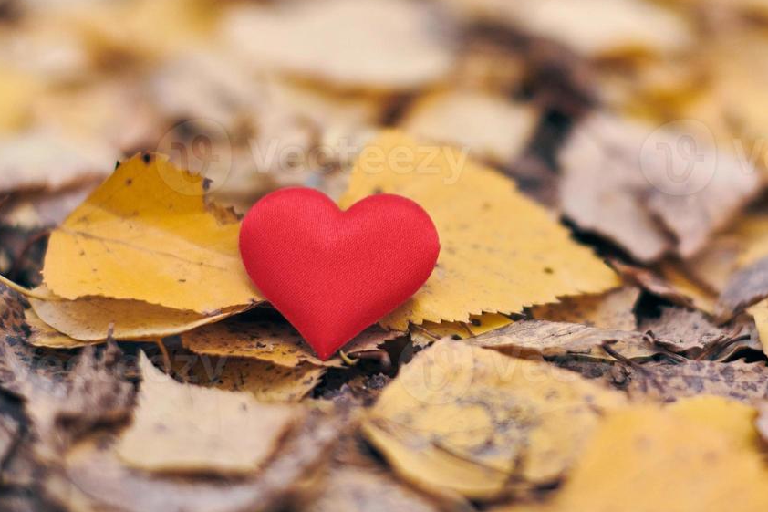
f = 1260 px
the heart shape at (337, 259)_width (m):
0.031
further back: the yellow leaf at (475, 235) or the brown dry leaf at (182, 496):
yellow leaf
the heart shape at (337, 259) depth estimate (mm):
197
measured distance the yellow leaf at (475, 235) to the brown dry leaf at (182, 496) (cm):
7.2
